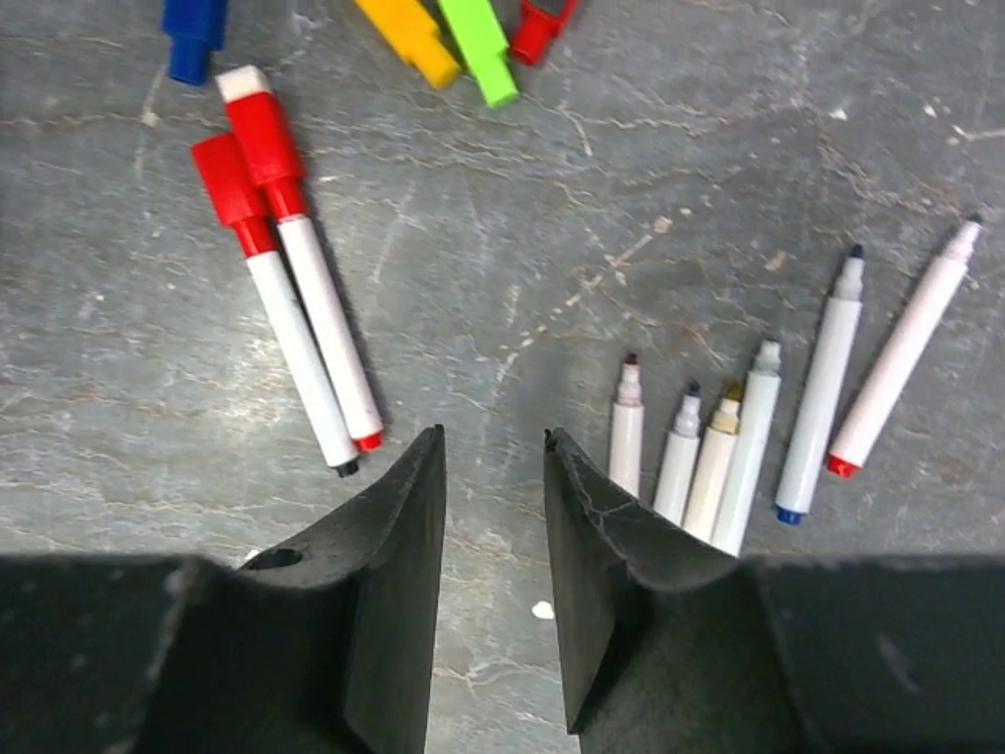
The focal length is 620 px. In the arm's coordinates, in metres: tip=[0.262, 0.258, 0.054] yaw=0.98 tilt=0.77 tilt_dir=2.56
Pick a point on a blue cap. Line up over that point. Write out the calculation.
Blue cap: at (193, 24)
Going straight down, the gripper lands at: (497, 415)
Gap right in the picture ≈ -0.082 m
Gap up in the picture ≈ 0.110 m
Picture right, in the arm's axes = (cos(yaw), sin(yaw)) = (cos(0.98), sin(0.98)) = (0.557, 0.830)
Picture up, in the arm's axes = (-sin(yaw), cos(yaw)) = (-0.830, 0.557)
Move = gap right × picture right + gap up × picture up = -0.082 × (0.557, 0.830) + 0.110 × (-0.830, 0.557) = (-0.137, -0.007) m
Goal = tip + move = (0.262, 0.258) + (-0.137, -0.007) = (0.125, 0.251) m
Length of the move = √((-0.137)² + (-0.007)²) = 0.137 m
Lined up before moving (within 0.02 m)? 0.137 ≥ 0.02, so no
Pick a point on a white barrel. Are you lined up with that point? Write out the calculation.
White barrel: at (267, 267)
Going straight down, the gripper lands at: (497, 415)
Gap right in the picture ≈ -0.067 m
Gap up in the picture ≈ 0.046 m
Picture right, in the arm's axes = (cos(yaw), sin(yaw)) = (cos(0.98), sin(0.98)) = (0.557, 0.830)
Picture up, in the arm's axes = (-sin(yaw), cos(yaw)) = (-0.830, 0.557)
Move = gap right × picture right + gap up × picture up = -0.067 × (0.557, 0.830) + 0.046 × (-0.830, 0.557) = (-0.075, -0.030) m
Goal = tip + move = (0.262, 0.258) + (-0.075, -0.030) = (0.187, 0.228) m
Length of the move = √((-0.075)² + (-0.030)²) = 0.081 m
Lined up (within 0.02 m)? 0.081 ≥ 0.02, so no
